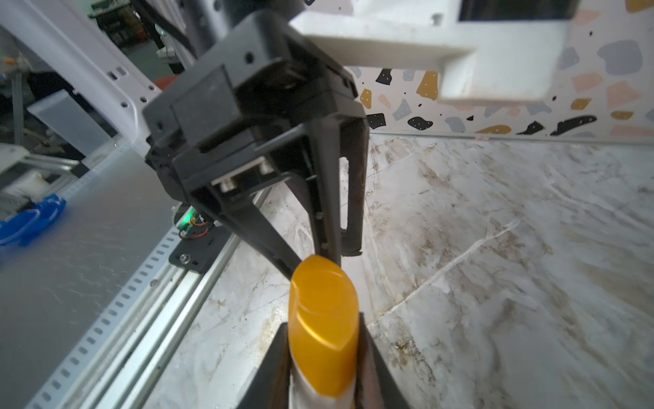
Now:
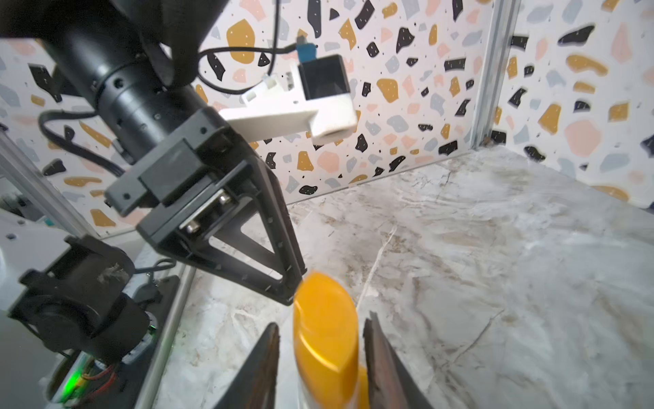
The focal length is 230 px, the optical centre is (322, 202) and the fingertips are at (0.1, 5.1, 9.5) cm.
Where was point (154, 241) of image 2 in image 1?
[184, 188]
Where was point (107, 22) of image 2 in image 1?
out of view
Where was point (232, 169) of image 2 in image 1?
[281, 134]
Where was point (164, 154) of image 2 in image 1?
[198, 83]
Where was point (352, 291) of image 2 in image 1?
[417, 271]
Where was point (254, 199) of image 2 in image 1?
[303, 180]
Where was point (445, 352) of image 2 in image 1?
[501, 406]
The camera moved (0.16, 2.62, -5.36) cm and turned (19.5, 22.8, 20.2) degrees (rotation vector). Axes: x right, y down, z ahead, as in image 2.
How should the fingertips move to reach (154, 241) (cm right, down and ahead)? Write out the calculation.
In image 1: (184, 188)
Lens distortion: small
Corrected for the turn = (184, 188) rotated by (-19.5, -22.8, -20.2) degrees = (7, 383)
Shift in x = 7 - 154 = -147 px
Pixels from centre = 7 - 322 = -315 px
Depth = (focal length * move right - pixels from centre * move ahead) / shift = (230 * 0.16 - (-315) * (-5.36)) / (-147) = (36.8 - 1688.4) / (-147) = -1651.6 / (-147) = 11.2 cm
Right of the camera = (x - centre x) * depth / focal length = (154 - 322) * 11.2 / 230 = -8.2 cm
Down from the camera = (y - centre y) * depth / focal length = (241 - 202) * 11.2 / 230 = 1.9 cm
Offset = (right, down, depth) - fingertips = (-8.2, 1.9, 11.2) - (0.1, 5.1, 9.5) = (-8.3, -3.2, 1.7) cm
Is that point where the fingertips would close? no
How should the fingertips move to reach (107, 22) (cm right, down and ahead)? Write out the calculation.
In image 1: out of view, so can't triangulate
Estimated depth: about 12.4 cm
Right of the camera: about -11.6 cm
Down from the camera: about -9.1 cm
Offset = (right, down, depth) - fingertips = (-11.6, -9.1, 12.4) - (0.1, 5.1, 9.5) = (-11.7, -14.2, 2.9) cm
Is that point where the fingertips would close? no
